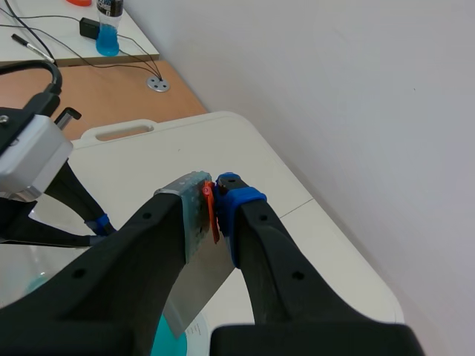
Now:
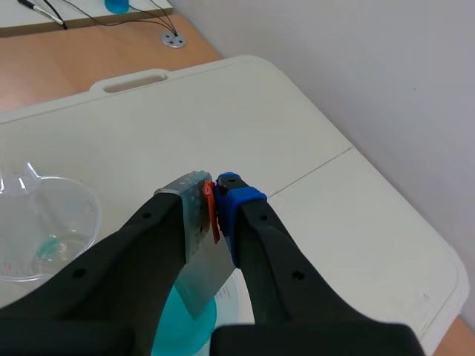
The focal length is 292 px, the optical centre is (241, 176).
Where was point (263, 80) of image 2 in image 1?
[238, 135]
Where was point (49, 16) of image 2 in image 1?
[41, 54]
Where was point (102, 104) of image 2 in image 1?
[93, 151]
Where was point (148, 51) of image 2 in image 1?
[133, 93]
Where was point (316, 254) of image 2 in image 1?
hidden
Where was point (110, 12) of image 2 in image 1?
[100, 55]
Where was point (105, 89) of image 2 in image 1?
[96, 136]
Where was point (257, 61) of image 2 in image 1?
[234, 117]
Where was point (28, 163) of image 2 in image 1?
hidden
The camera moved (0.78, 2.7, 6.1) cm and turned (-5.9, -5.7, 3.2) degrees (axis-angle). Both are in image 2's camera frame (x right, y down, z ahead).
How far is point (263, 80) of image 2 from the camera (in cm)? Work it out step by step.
Same point in image 1: (238, 135)
Lens distortion: small
Without the rotation = (238, 135) rotated by (5.9, 5.7, -3.2) degrees = (264, 103)
Shift in y = 103 − 80 = 23 px
Pixels from centre = 103 − 176 = -73 px
Depth = (focal length × move down − pixels from centre × move ahead) ÷ shift = (292 × 2.7 − (-73) × 6.1) ÷ 23 = (788.4 − (-445.3)) ÷ 23 = 1233.7 ÷ 23 = 53.6 cm
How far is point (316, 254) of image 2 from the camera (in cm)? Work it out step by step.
Same point in image 1: hidden, so can't triangulate
Depth by eye ≈ 38.3 cm
